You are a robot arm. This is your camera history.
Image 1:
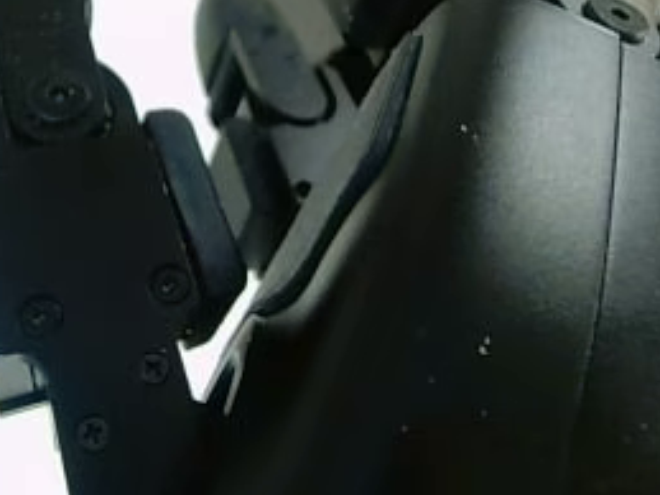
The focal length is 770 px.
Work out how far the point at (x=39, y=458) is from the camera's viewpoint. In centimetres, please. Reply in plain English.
The distance between the lens and the point at (x=39, y=458) is 31.3cm.
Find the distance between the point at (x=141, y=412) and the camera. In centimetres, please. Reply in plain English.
The point at (x=141, y=412) has a depth from the camera of 7.0cm.
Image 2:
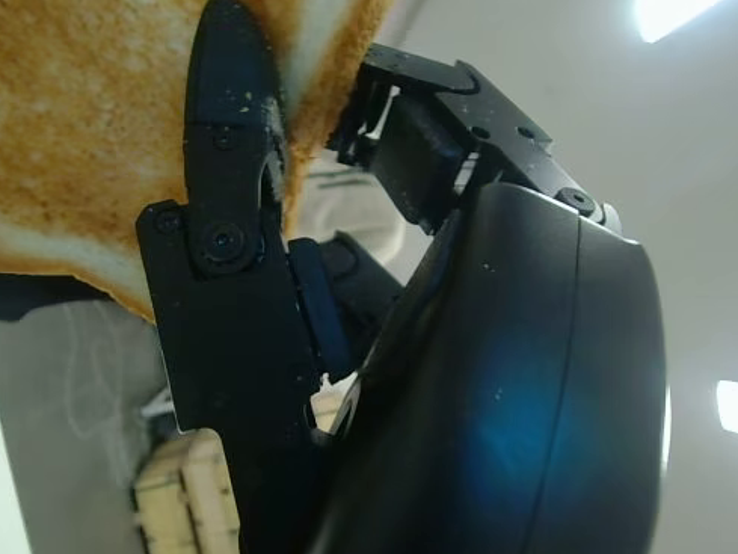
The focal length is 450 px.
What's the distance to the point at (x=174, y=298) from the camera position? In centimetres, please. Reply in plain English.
The estimated depth of the point at (x=174, y=298) from the camera is 7.3cm.
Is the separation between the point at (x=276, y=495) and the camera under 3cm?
no
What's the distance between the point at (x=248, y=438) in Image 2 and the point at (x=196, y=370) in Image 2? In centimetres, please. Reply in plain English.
The distance separating the point at (x=248, y=438) in Image 2 and the point at (x=196, y=370) in Image 2 is roughly 1.4cm.
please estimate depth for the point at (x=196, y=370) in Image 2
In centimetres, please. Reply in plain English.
Seen from the camera, the point at (x=196, y=370) in Image 2 lies at a depth of 7.1cm.
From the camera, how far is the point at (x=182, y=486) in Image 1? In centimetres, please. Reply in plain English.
The point at (x=182, y=486) in Image 1 appears at a camera distance of 6.9cm.
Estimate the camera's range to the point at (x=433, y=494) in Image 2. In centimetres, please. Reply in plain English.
From the lens, the point at (x=433, y=494) in Image 2 is about 5.3cm away.
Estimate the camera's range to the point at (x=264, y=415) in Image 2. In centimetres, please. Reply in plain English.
The distance from the camera to the point at (x=264, y=415) in Image 2 is 7.0cm.
